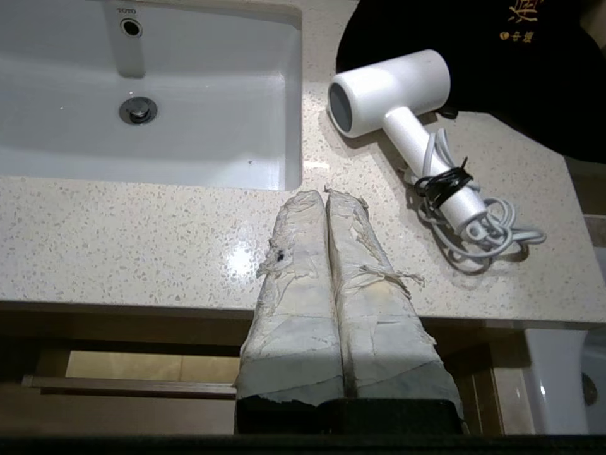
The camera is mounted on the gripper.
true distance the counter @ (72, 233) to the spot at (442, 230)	0.353 m
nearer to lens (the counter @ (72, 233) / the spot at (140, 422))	the counter @ (72, 233)
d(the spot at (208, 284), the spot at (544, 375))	0.540 m
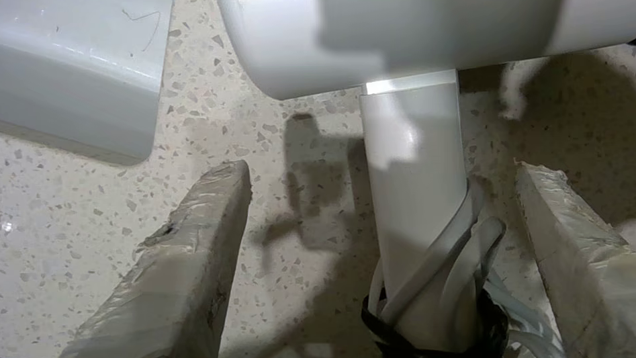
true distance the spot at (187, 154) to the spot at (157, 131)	0.016 m
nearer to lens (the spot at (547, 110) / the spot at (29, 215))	the spot at (547, 110)
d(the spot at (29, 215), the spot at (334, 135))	0.140 m
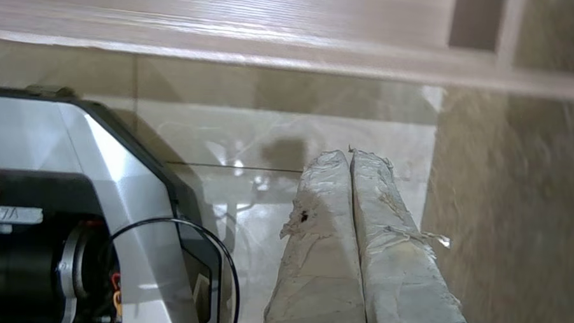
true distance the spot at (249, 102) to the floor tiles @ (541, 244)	0.512 m
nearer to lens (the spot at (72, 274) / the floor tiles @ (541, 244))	the floor tiles @ (541, 244)
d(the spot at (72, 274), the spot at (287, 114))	0.428 m
